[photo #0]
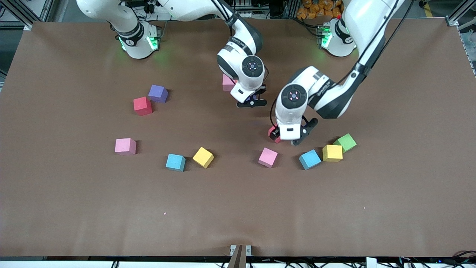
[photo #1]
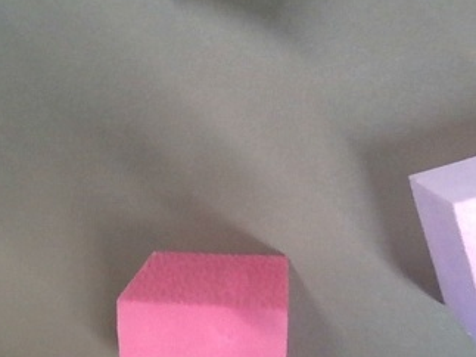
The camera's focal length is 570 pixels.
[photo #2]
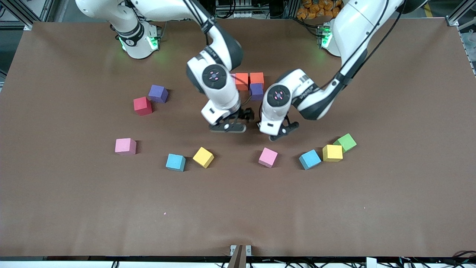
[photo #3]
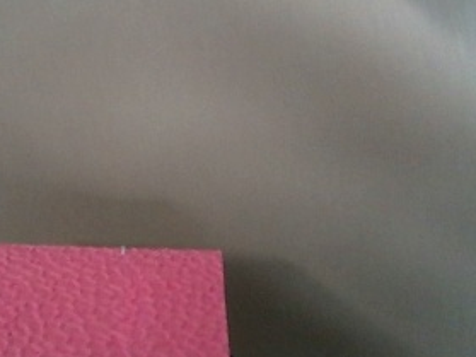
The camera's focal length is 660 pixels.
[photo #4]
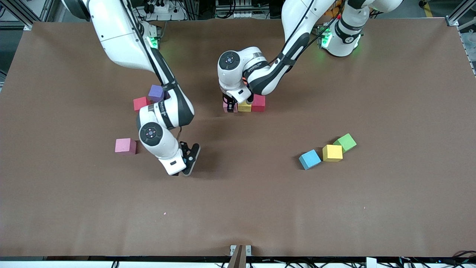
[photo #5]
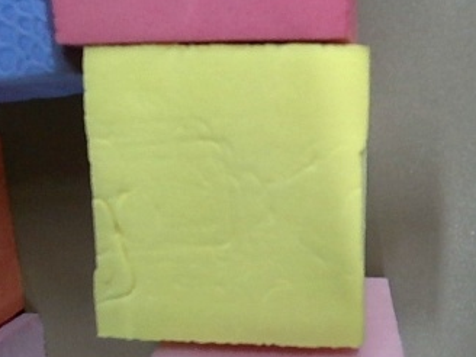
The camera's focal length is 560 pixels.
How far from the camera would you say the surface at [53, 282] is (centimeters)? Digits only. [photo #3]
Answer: 15.0
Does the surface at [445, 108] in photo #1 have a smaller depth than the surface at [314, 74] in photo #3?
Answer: no
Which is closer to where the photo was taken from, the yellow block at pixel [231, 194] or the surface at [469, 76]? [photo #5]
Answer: yellow block at pixel [231, 194]
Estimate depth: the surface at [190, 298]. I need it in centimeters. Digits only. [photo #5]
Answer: 11.9
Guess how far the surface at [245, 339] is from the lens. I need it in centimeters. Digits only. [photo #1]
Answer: 19.7
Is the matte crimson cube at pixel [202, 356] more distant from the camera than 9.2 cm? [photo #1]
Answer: yes
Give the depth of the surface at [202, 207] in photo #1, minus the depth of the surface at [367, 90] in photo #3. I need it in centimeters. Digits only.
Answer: 5.4
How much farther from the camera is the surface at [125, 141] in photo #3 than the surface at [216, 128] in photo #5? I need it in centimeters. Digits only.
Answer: 8.6
